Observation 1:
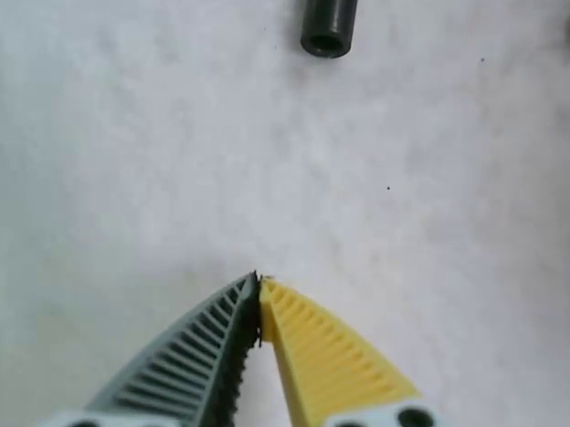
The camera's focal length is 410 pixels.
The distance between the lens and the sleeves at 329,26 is 14.6cm.
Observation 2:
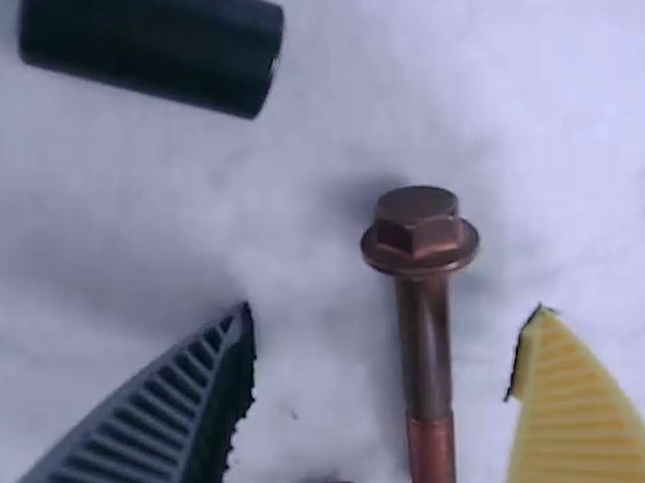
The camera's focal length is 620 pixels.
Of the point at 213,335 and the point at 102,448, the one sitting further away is the point at 213,335.
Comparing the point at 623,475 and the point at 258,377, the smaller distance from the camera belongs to the point at 623,475.
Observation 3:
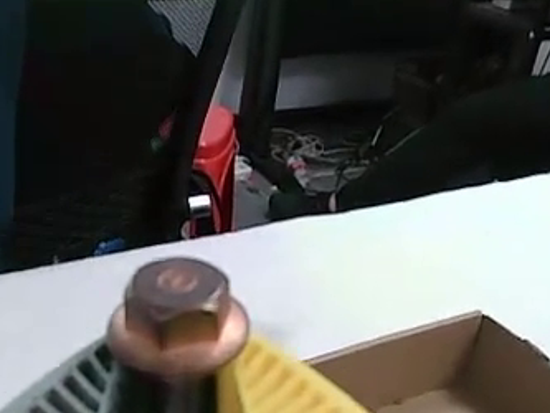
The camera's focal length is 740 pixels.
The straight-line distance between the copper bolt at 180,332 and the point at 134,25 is 64.6cm.
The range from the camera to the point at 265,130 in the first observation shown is 15.8cm.
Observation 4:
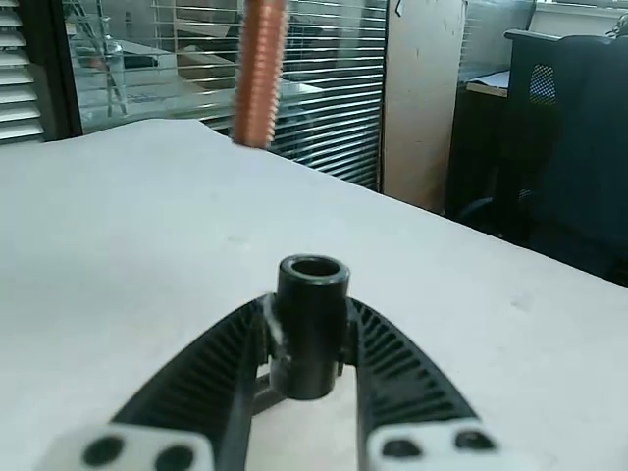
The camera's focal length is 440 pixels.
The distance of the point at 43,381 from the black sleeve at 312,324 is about 20.7cm.
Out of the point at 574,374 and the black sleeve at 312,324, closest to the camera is the black sleeve at 312,324.
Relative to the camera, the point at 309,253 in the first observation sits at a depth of 15.0cm.
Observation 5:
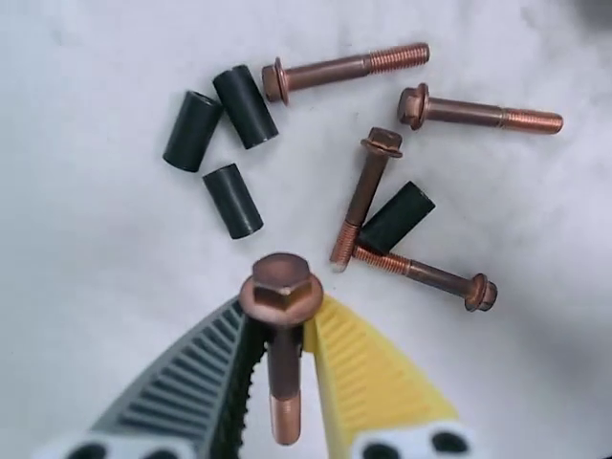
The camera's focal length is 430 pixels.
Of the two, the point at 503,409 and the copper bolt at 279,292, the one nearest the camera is the copper bolt at 279,292.
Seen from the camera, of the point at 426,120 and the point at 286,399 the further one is the point at 426,120.
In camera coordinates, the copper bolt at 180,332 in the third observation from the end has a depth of 11.4cm.
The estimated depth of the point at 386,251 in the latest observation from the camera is 21.6cm.
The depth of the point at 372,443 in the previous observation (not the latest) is 7.6cm.
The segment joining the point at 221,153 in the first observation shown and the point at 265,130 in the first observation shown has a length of 1.9cm.
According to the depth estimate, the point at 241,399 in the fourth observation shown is 9.5cm from the camera.
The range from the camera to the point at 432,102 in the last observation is 19.5cm.
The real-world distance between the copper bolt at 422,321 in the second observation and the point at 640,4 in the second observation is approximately 8.7cm.
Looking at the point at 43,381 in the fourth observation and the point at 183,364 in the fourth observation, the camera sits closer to the point at 183,364 in the fourth observation.
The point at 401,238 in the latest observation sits 21.4cm from the camera.
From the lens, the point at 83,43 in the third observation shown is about 68.7cm away.
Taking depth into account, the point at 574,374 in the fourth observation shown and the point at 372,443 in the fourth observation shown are 27.6cm apart.
